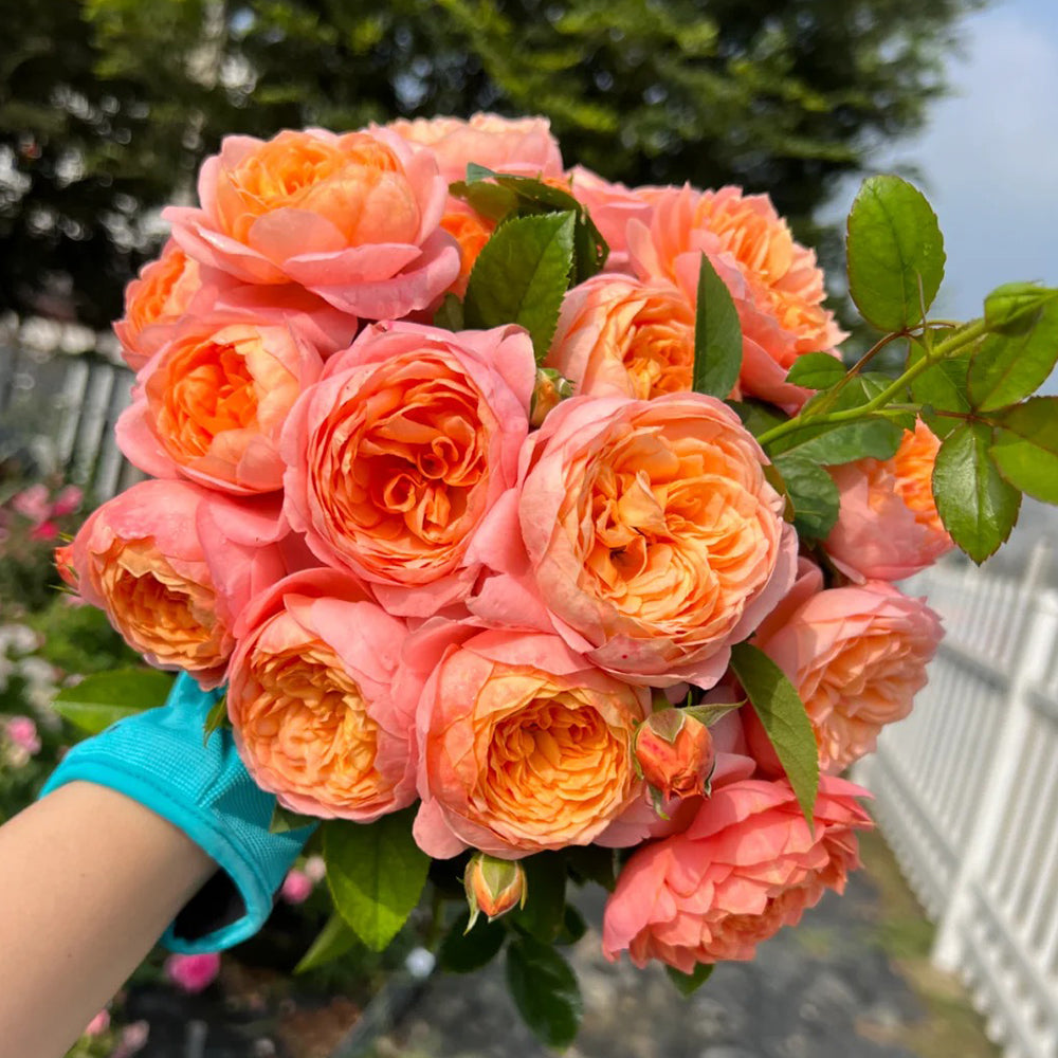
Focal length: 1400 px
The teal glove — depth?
around 50.7 centimetres
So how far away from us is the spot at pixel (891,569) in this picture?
around 49.1 centimetres
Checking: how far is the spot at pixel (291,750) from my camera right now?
around 45.4 centimetres
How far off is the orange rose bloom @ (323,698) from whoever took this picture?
around 45.7 centimetres
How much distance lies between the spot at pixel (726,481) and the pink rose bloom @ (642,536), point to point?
around 3.0 centimetres
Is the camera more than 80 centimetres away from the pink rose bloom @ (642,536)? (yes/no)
no
